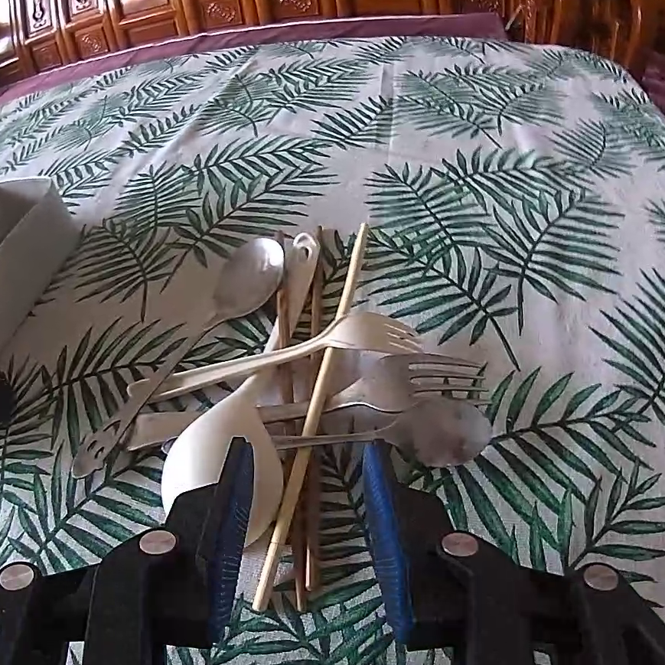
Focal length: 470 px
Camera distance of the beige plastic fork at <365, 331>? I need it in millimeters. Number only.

210

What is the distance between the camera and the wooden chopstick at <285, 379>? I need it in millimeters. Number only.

216

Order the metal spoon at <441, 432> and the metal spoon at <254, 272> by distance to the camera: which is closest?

metal spoon at <441, 432>

